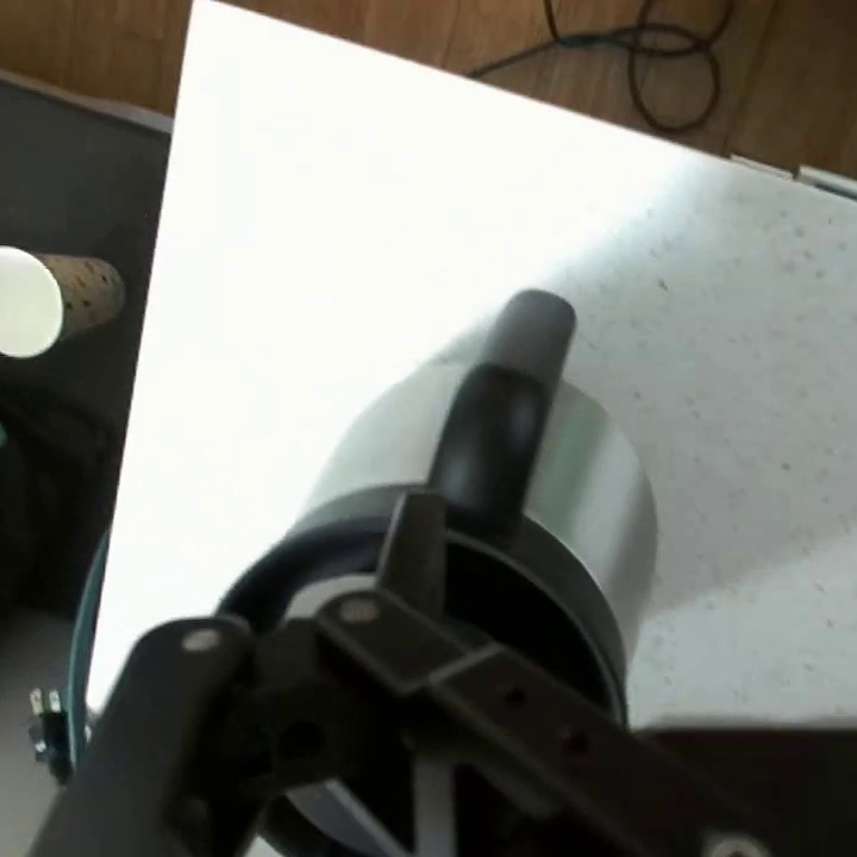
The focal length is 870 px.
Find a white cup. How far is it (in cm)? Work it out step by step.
Position in the image: (42, 295)
Endpoints: (35, 355), (49, 255)
Size in the image = sqrt((49 - 35)**2 + (355 - 255)**2) = 101 px
Real size ~ 8.5 cm
Distance from the camera = focal length * real size / size in the image = 870 * 8.5 / 101 = 73.2 cm
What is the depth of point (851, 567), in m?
0.410
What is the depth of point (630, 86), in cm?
121.8
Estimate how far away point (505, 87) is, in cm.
124.4
